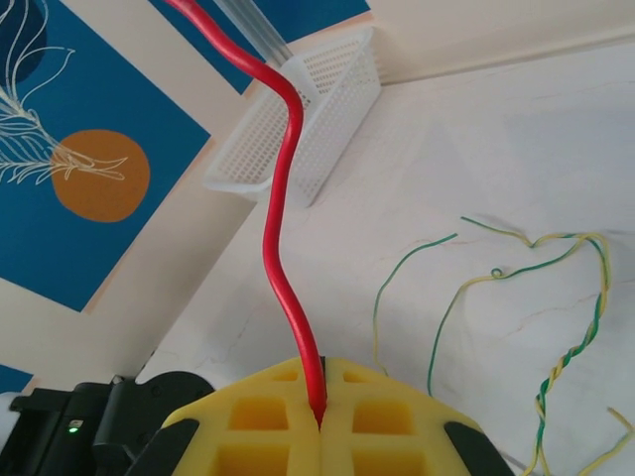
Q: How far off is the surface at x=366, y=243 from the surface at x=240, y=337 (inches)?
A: 9.1 in
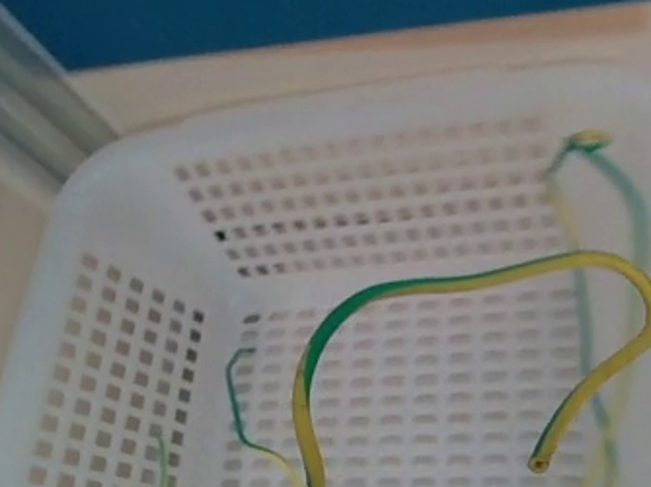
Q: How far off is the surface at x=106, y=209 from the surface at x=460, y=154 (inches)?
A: 6.3 in
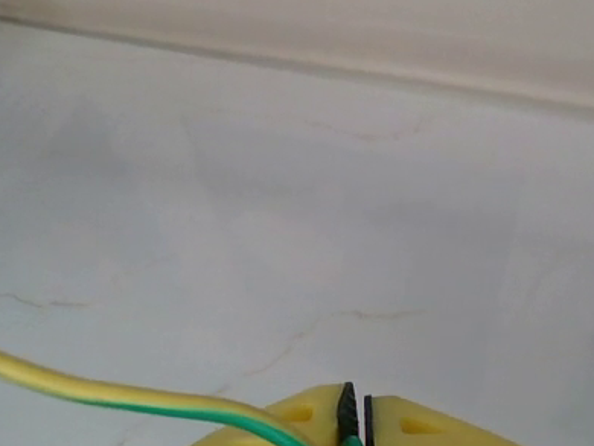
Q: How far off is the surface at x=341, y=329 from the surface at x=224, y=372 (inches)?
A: 3.1 in
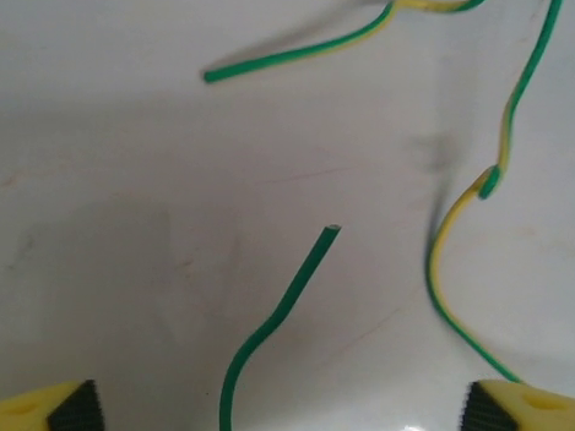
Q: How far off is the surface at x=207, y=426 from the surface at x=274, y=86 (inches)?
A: 3.3 in
